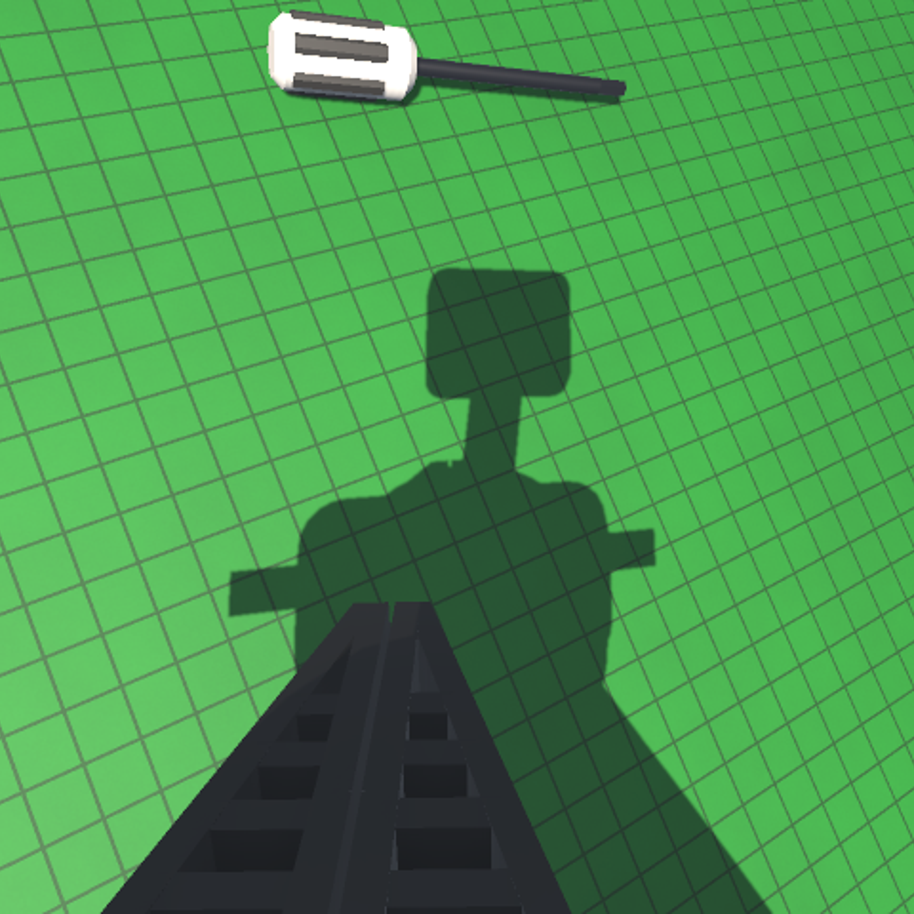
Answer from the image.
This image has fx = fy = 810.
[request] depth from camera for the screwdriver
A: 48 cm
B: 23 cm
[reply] B
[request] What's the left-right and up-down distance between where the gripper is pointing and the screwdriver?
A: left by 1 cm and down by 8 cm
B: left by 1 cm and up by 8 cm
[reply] B
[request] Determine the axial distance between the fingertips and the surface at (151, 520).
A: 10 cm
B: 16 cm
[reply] A
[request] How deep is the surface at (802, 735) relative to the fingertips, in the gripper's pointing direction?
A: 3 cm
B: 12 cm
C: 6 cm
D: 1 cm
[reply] B
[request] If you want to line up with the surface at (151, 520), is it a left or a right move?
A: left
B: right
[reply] A
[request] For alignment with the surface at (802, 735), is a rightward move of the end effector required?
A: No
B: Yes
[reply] B
